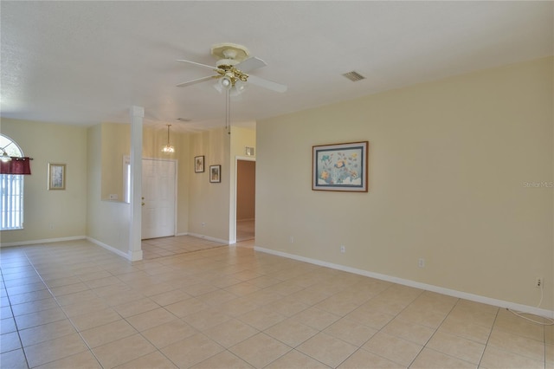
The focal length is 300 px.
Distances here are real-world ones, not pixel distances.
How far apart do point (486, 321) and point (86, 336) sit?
3.74m

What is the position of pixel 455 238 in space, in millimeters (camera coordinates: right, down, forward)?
(2154, 652, 3584)

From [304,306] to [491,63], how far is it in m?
3.35

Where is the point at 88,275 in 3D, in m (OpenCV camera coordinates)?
(-2.70, 1.31, 4.27)

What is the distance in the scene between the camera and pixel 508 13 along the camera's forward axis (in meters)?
2.29

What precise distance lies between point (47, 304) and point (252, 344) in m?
2.44

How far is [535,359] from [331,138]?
3.46 metres

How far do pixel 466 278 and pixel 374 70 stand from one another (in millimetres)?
2662

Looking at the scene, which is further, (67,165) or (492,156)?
(67,165)

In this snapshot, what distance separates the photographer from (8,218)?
6.17 meters

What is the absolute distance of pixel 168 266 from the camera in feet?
15.8

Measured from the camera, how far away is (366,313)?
3096 millimetres

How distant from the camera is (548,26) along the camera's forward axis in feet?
8.11

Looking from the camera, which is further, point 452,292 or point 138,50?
point 452,292

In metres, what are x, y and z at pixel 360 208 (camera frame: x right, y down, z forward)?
(1.25, 0.36, 4.44)

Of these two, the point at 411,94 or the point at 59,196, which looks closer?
the point at 411,94

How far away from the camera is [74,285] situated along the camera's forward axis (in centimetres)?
388

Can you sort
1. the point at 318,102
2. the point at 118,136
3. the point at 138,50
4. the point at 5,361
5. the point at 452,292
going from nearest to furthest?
the point at 5,361, the point at 138,50, the point at 452,292, the point at 318,102, the point at 118,136

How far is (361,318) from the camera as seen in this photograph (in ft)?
9.83

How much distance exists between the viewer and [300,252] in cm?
527

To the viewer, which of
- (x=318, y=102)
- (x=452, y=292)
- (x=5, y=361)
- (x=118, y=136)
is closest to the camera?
(x=5, y=361)

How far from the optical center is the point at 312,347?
2.46 metres

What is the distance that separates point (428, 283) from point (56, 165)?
25.0 feet
